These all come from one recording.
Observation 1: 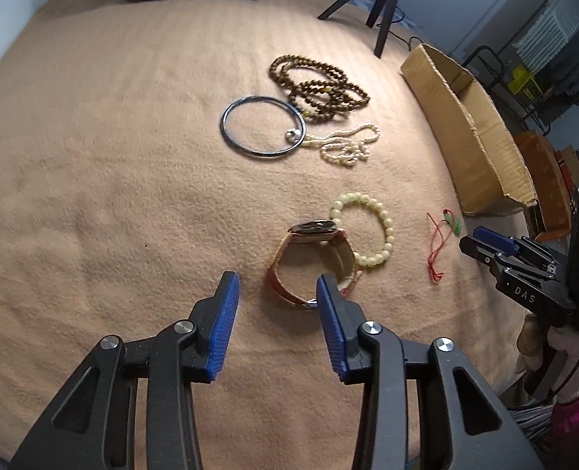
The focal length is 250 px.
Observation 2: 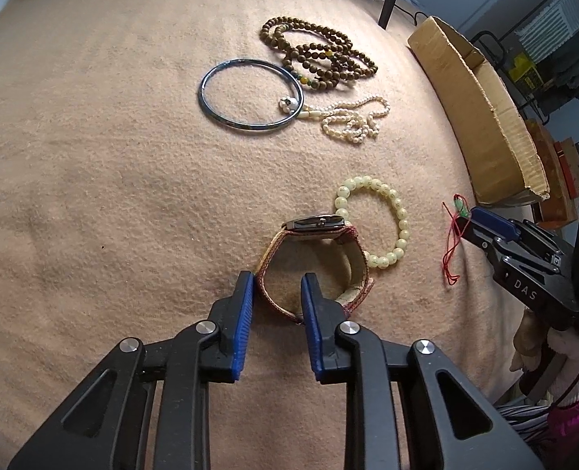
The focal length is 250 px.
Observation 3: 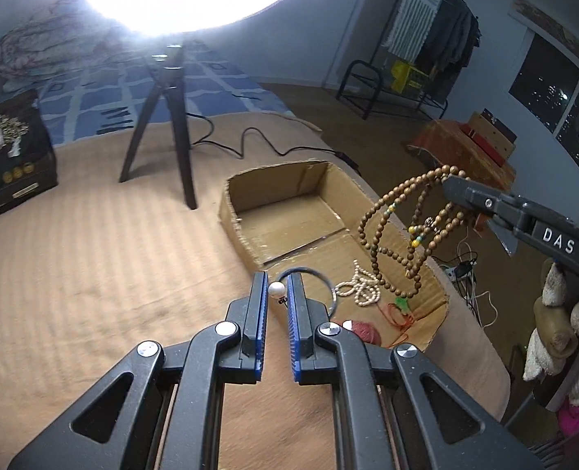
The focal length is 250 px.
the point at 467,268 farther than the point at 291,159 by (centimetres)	35
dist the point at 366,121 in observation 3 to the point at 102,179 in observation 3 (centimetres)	170
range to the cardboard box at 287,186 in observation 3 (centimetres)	33
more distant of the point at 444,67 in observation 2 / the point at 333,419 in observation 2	point at 444,67 in observation 2
